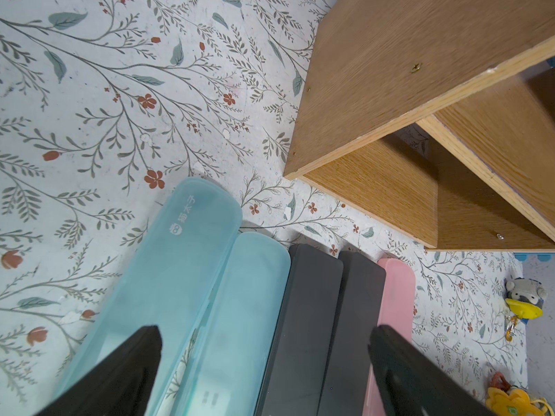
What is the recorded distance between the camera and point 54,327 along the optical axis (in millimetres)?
176

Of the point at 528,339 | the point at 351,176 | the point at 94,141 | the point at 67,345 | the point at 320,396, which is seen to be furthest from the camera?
the point at 528,339

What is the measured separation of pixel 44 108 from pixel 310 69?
1.018 feet

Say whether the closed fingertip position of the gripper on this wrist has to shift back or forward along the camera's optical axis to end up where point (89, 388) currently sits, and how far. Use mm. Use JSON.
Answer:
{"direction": "back", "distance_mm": 35}

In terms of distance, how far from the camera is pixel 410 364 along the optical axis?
0.074m

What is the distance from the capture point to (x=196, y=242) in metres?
0.226

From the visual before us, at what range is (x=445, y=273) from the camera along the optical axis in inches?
18.13

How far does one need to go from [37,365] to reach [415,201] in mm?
494

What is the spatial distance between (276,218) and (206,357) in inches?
6.03

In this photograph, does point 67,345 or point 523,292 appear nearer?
point 67,345

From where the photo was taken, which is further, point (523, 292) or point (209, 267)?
point (523, 292)

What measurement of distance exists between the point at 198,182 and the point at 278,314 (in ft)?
0.524

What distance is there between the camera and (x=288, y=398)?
0.236 meters

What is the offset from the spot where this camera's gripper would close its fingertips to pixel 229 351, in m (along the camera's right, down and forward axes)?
(-0.046, 0.084, 0.136)

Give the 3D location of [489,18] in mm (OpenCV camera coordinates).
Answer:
(119, -100, 133)

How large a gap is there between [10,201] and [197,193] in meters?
0.138

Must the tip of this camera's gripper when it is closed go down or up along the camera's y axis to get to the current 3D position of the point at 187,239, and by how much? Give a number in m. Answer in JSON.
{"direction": "up", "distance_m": 0.022}

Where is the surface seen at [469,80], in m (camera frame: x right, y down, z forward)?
(0.108, -0.067, 0.133)

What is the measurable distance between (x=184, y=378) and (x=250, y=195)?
180 millimetres

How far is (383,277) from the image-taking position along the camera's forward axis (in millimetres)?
331

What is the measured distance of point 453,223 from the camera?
40.9 cm

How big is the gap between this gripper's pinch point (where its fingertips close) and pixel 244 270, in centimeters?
15.5

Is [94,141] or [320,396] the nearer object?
[94,141]

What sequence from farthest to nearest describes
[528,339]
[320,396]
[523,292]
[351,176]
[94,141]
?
[528,339]
[523,292]
[351,176]
[320,396]
[94,141]

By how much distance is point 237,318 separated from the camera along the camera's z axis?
0.239m

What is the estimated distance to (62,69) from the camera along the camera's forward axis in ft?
0.656

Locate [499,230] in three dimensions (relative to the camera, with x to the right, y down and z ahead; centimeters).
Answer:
(33.0, 3.1, 35.6)
